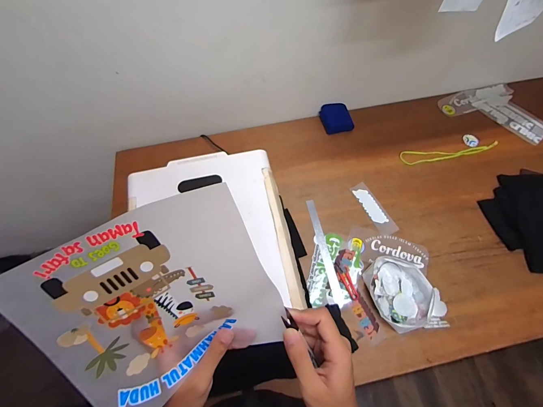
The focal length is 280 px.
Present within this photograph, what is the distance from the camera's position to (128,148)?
1.050m

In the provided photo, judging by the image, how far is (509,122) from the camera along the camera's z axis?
1.102 meters

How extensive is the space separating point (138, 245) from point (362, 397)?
1487 millimetres

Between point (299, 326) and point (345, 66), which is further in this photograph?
point (345, 66)

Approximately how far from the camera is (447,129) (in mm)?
1086

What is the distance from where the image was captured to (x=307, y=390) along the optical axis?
0.883ft

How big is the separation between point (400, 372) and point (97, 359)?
29.73 inches

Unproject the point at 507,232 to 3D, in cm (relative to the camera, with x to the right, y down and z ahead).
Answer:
(76.3, 9.5, 89.3)

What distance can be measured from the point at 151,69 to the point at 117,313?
81.2 centimetres

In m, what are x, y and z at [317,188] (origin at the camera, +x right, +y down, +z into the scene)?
(0.162, -0.052, 0.965)

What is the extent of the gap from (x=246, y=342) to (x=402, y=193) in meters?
0.831

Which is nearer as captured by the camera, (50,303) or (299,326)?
(50,303)

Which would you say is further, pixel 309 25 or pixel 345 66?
pixel 345 66

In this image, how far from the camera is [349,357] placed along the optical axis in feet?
0.915

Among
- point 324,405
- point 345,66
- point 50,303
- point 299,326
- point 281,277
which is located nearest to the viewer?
point 50,303

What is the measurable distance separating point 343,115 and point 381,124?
15.5 cm

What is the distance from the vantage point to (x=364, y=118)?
1089 mm

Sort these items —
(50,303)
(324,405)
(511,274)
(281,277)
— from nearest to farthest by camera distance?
(50,303) → (324,405) → (281,277) → (511,274)

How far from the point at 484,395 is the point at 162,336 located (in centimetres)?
174.9

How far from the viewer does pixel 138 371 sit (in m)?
0.279

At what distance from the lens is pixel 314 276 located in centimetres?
83.6

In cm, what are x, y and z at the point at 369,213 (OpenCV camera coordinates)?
(32.6, 3.5, 92.2)

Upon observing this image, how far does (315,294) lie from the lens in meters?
0.815
